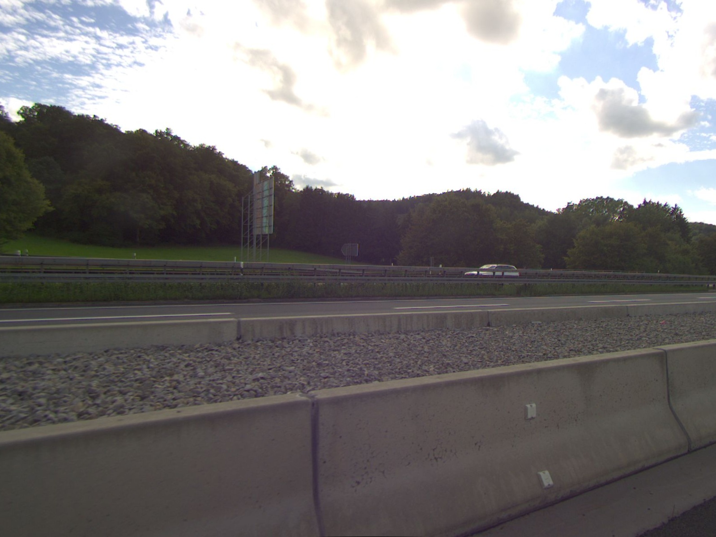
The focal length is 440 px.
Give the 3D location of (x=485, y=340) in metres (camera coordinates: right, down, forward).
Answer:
(1.43, 0.78, 4.90)

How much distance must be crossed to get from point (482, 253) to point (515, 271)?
1088 inches

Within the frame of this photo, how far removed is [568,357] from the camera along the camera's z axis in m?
4.28

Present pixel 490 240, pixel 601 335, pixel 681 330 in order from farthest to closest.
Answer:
1. pixel 490 240
2. pixel 681 330
3. pixel 601 335

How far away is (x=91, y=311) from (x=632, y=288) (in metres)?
35.5

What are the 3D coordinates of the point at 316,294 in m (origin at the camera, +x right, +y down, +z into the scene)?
(-1.91, 1.16, 20.24)

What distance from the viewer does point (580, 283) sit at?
30.6 metres

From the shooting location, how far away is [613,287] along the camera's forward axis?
32147 millimetres

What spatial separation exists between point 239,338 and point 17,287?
14947 millimetres

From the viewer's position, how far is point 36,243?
7727 cm

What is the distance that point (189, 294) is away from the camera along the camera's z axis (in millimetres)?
17711

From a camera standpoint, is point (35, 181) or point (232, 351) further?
point (35, 181)

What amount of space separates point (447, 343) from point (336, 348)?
1.25 meters

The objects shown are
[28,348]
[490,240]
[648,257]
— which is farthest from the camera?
[648,257]

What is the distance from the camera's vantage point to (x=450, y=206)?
174 feet

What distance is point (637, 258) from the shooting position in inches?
2717

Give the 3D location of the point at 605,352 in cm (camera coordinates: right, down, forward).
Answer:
(261, 85, 455)

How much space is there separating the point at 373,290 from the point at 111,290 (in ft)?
36.9

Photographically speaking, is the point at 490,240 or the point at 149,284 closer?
the point at 149,284

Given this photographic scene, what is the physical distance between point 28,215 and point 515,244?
5241 centimetres

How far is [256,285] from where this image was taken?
767 inches

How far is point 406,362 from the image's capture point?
376 cm

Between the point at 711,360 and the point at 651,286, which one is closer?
the point at 711,360
